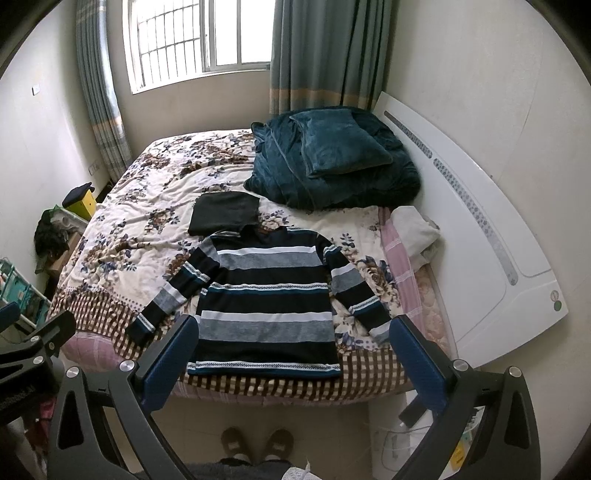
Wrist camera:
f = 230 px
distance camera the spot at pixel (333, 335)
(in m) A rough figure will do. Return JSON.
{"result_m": 0.67}
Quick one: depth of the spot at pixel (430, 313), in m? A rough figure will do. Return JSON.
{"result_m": 0.76}
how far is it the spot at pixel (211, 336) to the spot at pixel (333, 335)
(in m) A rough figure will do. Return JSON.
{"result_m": 0.38}
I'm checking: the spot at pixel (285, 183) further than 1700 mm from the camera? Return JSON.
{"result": false}
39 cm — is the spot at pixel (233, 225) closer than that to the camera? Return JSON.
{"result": false}
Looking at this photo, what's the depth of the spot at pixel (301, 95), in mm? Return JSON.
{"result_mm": 1543}
